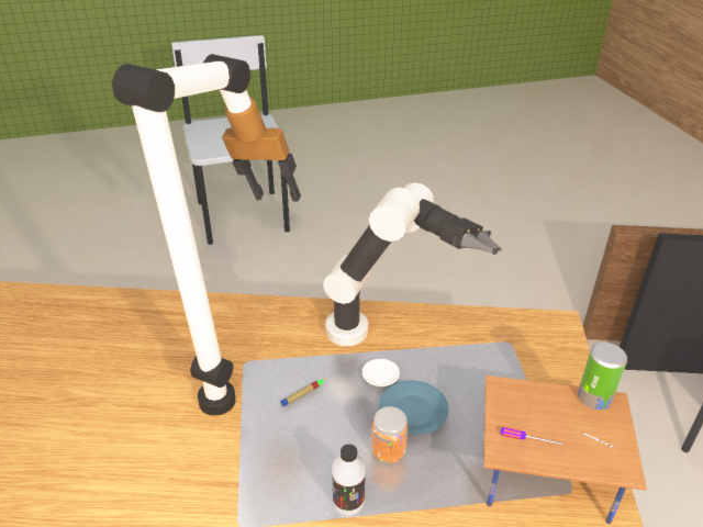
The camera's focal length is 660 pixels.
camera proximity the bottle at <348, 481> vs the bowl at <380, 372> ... bottle
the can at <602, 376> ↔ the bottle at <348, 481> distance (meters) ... 0.50
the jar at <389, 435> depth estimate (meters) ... 1.27
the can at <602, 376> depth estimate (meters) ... 1.19
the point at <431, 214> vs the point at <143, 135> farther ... point at <431, 214>
